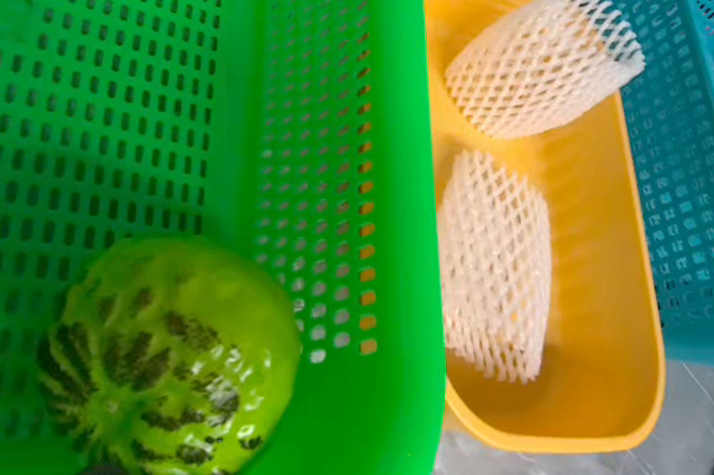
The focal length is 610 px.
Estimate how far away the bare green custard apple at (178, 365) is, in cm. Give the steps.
True span: about 6.8 cm
Edge pixels: (76, 282), (267, 438)
Span in the image = sqrt((267 - 76)^2 + (438 - 282)^2) = 247 px
Depth = focal length * true span / span in the image = 610 * 6.8 / 247 = 16.8 cm
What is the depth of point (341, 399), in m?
0.19
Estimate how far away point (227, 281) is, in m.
0.18
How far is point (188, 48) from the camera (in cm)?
27.3
